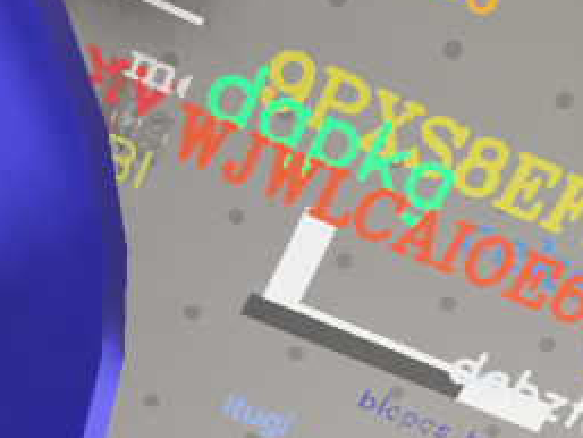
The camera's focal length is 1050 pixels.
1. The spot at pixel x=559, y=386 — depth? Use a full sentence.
From where the picture was taken, the spot at pixel x=559, y=386 is about 7.8 in away.
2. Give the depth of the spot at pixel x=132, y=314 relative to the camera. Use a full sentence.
Along the camera's viewing axis, the spot at pixel x=132, y=314 is 7.6 in out.
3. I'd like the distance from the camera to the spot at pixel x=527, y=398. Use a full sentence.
The image puts the spot at pixel x=527, y=398 at a depth of 7.9 in.
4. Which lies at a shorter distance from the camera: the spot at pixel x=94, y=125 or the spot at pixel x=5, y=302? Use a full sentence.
When the spot at pixel x=94, y=125 and the spot at pixel x=5, y=302 are compared by distance to the camera, the closer is the spot at pixel x=94, y=125.
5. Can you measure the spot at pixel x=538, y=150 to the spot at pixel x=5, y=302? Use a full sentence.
In the real scene, the spot at pixel x=538, y=150 and the spot at pixel x=5, y=302 are separated by 3.7 in, point to point.
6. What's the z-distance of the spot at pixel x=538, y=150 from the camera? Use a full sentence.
The estimated depth of the spot at pixel x=538, y=150 from the camera is 7.1 in.
